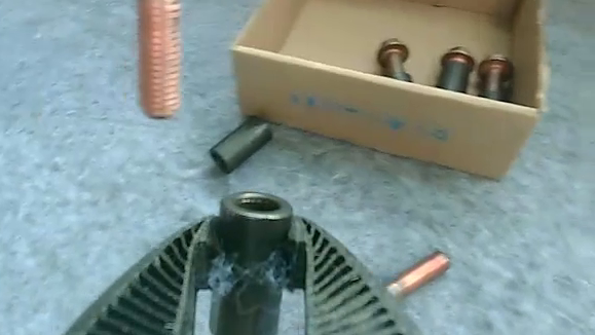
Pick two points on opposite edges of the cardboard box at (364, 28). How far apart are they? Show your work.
Physical size: about 16.0 cm
Edges: (262, 4), (546, 71)
Apparent size = sqrt((546 - 262)^2 + (71 - 4)^2) = 292 px
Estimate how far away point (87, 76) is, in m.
0.323
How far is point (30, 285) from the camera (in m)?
0.227
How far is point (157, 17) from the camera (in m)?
0.098
